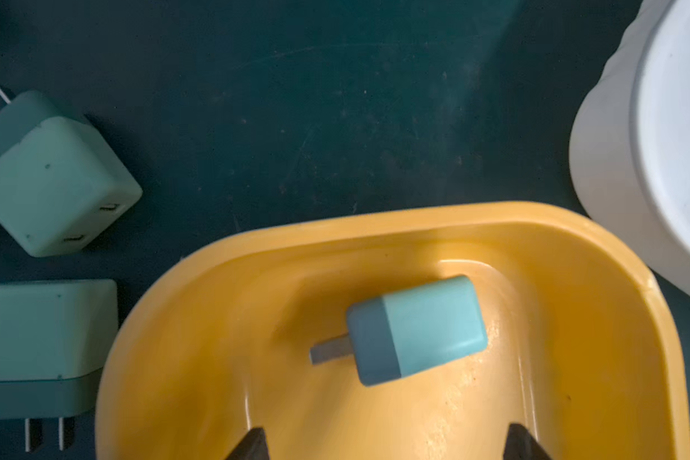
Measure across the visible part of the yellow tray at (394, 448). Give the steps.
Real span ≈ 15.7 cm
Opposite edges: (106, 363), (683, 363)
Span in pixels = 683 - 106 = 577 px
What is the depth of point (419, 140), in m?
0.166
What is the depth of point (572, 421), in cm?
14.8
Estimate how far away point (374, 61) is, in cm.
16.5
